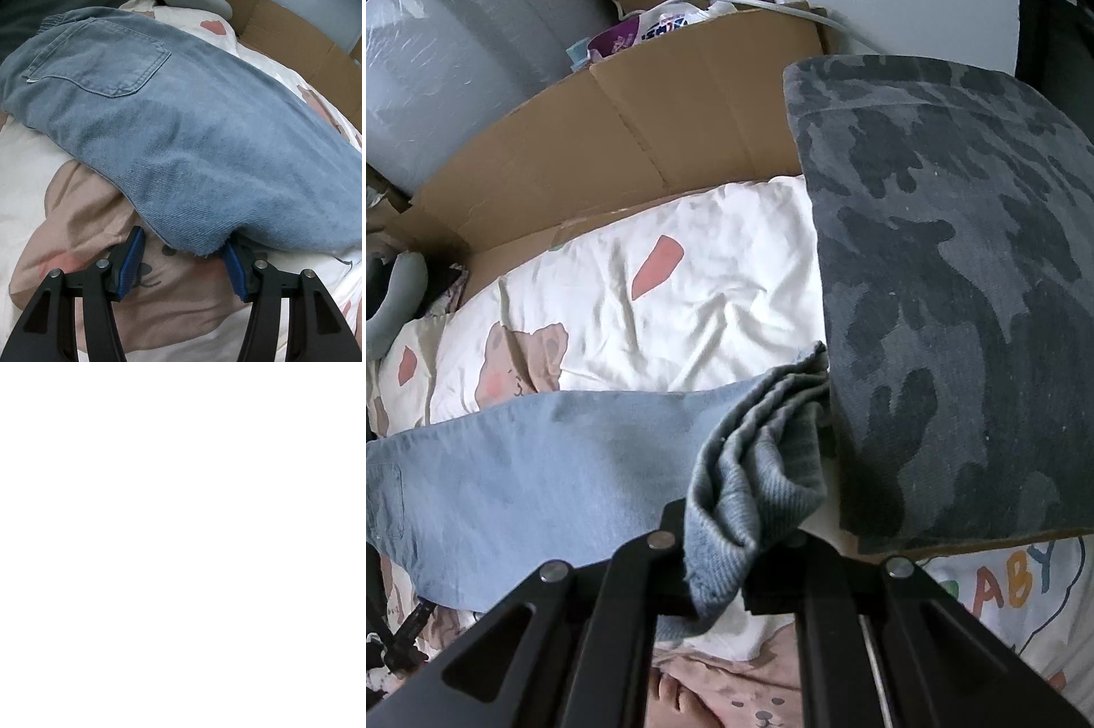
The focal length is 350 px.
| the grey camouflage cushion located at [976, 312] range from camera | 11.0 cm |
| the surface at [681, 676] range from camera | 20.9 cm |
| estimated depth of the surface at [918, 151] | 14.3 cm |
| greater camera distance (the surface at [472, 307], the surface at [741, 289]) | the surface at [472, 307] |
